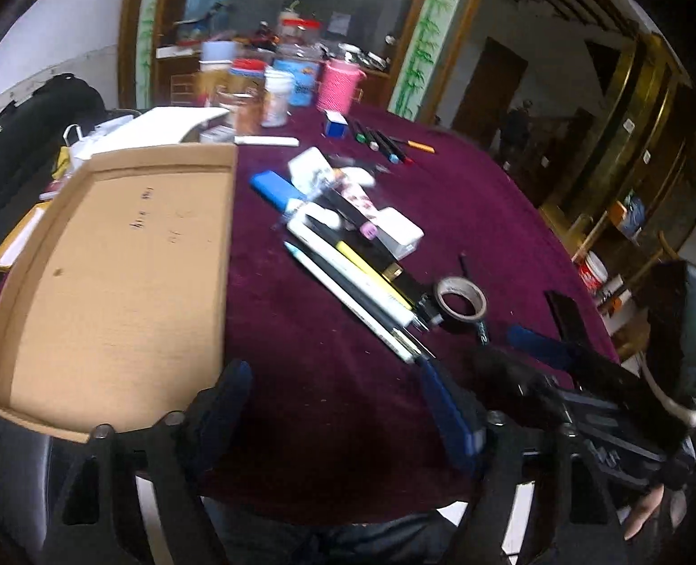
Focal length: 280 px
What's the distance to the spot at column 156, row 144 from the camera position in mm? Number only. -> 237
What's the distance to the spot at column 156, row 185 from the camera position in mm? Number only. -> 234
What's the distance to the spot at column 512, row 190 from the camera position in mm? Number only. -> 469
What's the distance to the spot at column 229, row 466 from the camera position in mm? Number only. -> 113
